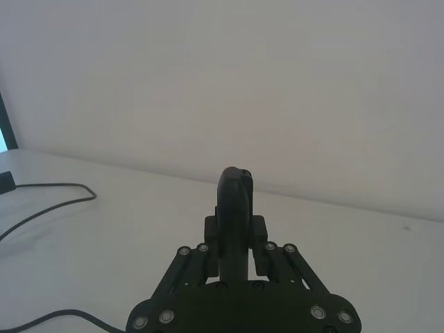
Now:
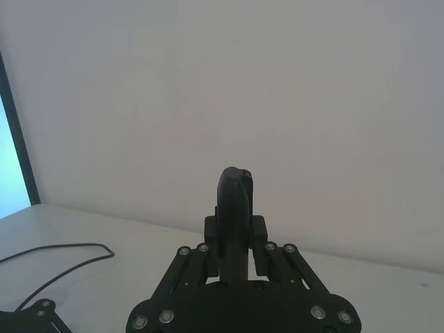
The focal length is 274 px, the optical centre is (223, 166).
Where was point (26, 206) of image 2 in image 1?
[3, 150]
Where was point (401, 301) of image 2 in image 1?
[385, 242]
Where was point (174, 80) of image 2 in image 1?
[160, 8]
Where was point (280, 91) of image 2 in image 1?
[276, 22]
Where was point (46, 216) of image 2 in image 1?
[23, 160]
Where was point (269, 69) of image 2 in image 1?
out of view
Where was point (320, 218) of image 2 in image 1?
[311, 164]
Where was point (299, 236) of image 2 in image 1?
[288, 183]
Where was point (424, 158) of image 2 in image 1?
[424, 100]
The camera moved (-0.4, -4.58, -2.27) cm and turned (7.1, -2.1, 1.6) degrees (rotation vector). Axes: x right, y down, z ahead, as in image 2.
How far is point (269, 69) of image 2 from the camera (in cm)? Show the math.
In image 1: out of view, so can't triangulate
Depth ≈ 45.9 cm
